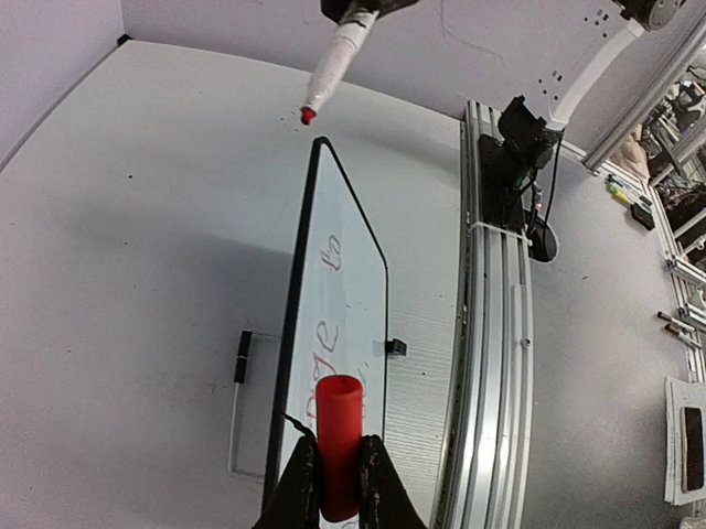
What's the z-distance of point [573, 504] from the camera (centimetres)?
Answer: 33.9 cm
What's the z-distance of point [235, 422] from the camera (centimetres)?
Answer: 33.6 cm
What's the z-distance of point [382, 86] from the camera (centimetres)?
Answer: 67.2 cm
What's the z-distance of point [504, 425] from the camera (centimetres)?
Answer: 37.8 cm
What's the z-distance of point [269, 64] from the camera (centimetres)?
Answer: 63.5 cm
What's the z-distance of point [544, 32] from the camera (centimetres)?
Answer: 51.8 cm
